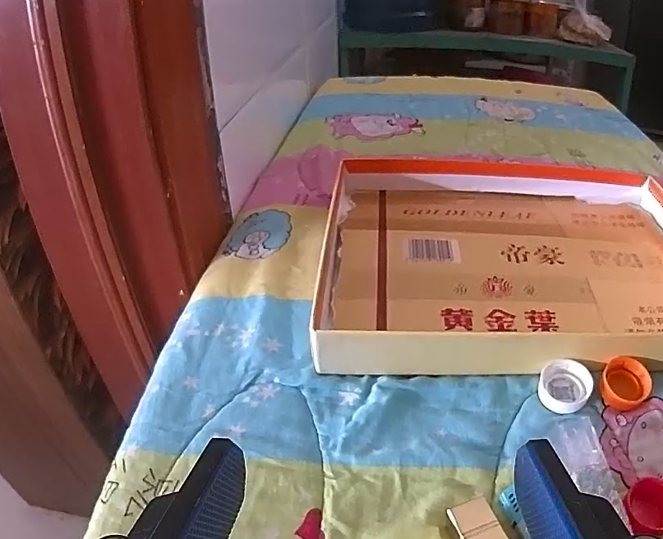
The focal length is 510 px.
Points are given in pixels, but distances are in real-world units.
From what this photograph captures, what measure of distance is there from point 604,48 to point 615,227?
1.091 m

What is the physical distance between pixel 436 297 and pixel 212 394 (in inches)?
6.18

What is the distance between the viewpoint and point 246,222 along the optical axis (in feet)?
1.436

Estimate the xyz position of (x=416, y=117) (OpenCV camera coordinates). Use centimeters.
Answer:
(11.0, -20.3, 64.9)

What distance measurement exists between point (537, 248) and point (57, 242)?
39.0 cm

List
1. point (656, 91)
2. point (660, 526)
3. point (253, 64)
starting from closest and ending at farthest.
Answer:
1. point (660, 526)
2. point (253, 64)
3. point (656, 91)

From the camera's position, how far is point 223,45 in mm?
409

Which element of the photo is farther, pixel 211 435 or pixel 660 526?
pixel 211 435

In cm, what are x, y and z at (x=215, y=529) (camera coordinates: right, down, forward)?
(-2.5, 5.3, 9.3)

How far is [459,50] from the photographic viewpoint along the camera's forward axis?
1957 millimetres

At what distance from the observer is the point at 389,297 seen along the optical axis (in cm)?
33.4

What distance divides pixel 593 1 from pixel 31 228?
8.524ft

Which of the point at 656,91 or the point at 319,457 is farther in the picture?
the point at 656,91

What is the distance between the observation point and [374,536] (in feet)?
0.670

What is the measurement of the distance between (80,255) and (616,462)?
0.407 meters

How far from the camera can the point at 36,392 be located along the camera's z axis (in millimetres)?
525

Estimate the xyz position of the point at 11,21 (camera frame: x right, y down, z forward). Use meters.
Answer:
(-0.228, -0.177, 0.274)

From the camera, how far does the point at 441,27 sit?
1.273m

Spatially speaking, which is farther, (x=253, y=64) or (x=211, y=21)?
(x=253, y=64)

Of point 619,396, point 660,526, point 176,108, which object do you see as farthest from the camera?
point 176,108

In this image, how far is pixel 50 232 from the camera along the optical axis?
381mm

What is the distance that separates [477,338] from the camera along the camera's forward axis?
260 millimetres

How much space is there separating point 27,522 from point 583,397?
37.47 inches
